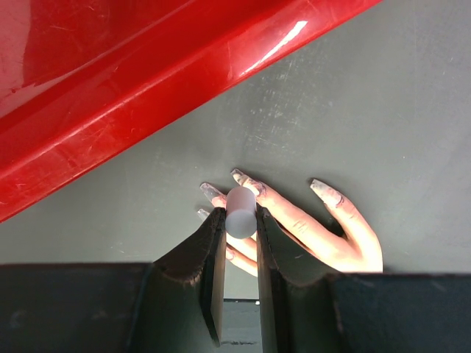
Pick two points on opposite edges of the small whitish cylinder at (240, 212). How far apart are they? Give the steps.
Actual size ≈ 1.3 cm
Edge pixels: (227, 212), (255, 212)
Size in pixels = 255 - 227 = 28 px
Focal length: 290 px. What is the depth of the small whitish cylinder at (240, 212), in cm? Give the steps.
Distance from the camera = focal length · actual size / size in pixels = 290 · 1.3 / 28 = 13.5 cm
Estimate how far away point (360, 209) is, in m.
0.232
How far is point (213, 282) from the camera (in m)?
0.085
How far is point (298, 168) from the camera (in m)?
0.198
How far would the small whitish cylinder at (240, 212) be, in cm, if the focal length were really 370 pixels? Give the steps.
Distance from the camera = focal length · actual size / size in pixels = 370 · 1.3 / 28 = 17.2 cm
